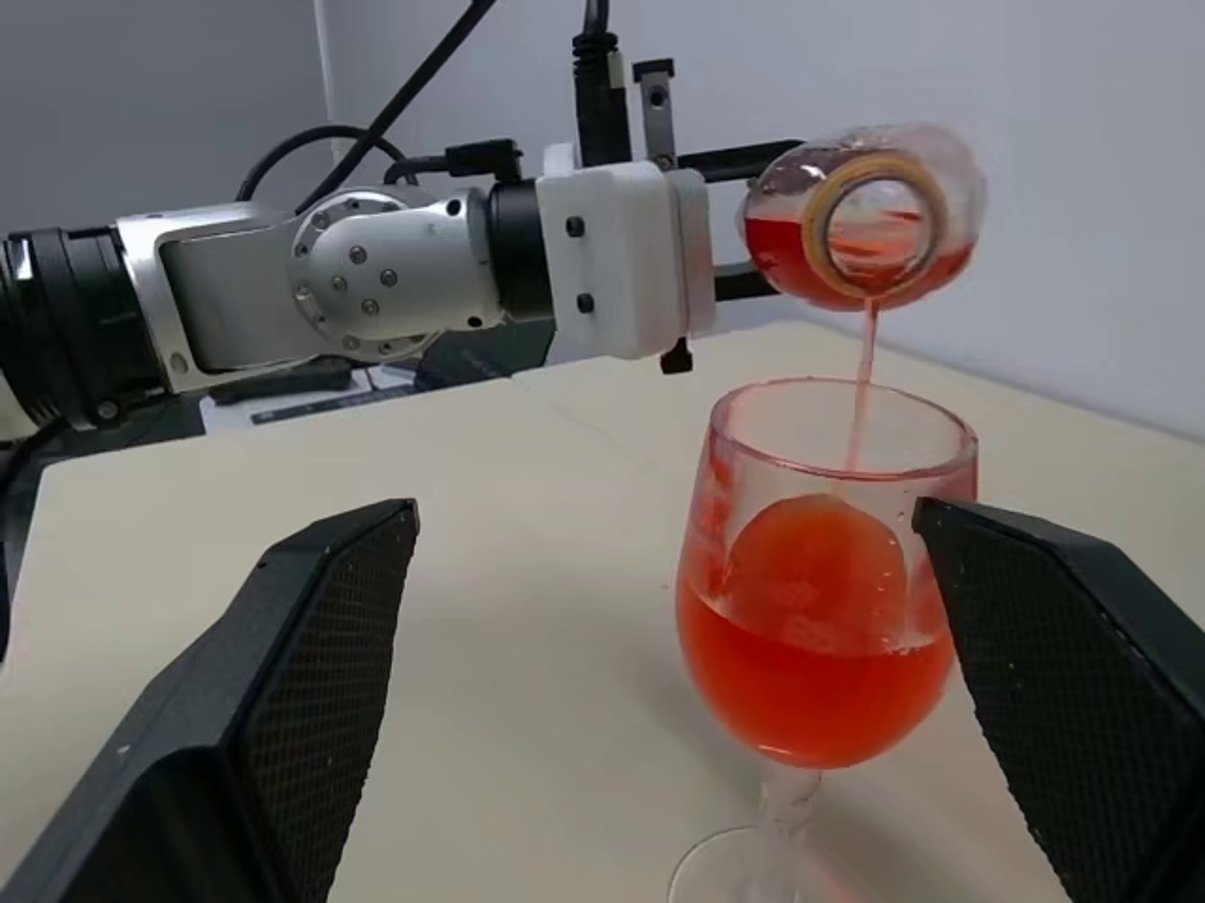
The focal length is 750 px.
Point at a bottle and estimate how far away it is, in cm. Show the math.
Location: (821, 217)
Edges: (857, 128), (871, 300)
Apparent size = sqrt((871 - 857)^2 + (300 - 128)^2) = 173 px
Actual size ≈ 4.2 cm
Distance from the camera = focal length * actual size / apparent size = 750 * 4.2 / 173 = 18.2 cm
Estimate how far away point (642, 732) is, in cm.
32.0
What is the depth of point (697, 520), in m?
0.194
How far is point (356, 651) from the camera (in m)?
0.079
